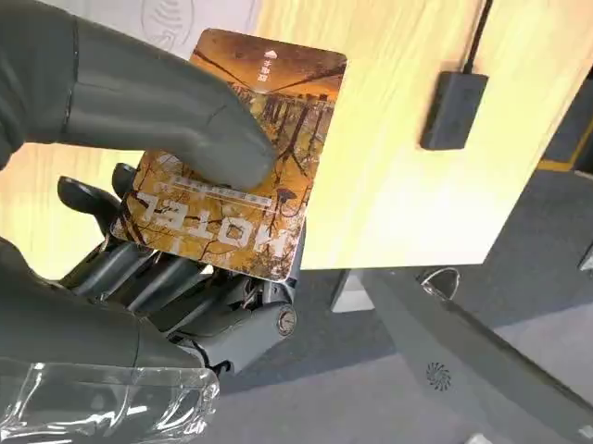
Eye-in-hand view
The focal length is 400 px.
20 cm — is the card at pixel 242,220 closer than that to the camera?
yes

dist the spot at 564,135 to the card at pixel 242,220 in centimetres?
238 cm

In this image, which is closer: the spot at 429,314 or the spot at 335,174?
the spot at 335,174

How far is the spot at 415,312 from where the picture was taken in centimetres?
146 cm

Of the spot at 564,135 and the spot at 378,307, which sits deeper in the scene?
the spot at 564,135

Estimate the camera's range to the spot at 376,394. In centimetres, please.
233 cm

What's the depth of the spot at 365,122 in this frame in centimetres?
34 cm

